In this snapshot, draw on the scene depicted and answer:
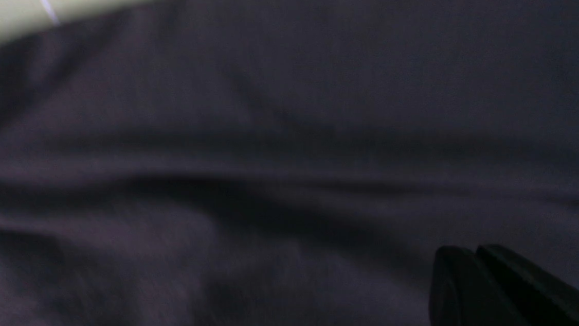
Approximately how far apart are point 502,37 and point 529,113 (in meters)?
0.04

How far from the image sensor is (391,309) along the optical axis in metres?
0.22

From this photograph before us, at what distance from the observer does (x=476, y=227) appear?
0.740 ft

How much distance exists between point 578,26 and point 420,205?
0.363ft

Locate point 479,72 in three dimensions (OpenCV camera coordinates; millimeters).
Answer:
(88, -42, 216)

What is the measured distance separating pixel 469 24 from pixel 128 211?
0.17 m

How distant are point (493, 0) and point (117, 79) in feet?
0.55

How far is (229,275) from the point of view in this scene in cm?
21.5

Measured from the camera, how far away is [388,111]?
21.2 centimetres

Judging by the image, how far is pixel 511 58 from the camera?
21.6 centimetres

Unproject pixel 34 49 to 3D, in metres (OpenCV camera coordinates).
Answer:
(-0.107, -0.048, 0.196)

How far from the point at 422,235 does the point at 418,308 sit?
0.04 meters

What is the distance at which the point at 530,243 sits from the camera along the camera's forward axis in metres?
0.23

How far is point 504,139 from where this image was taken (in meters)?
0.22

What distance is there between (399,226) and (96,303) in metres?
0.14

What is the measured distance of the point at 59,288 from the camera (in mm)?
206

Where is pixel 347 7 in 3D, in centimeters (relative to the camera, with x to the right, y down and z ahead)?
(2.5, -6.7, 20.2)

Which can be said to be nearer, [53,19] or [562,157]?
[53,19]

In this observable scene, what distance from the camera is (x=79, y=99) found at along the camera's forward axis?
0.643 ft
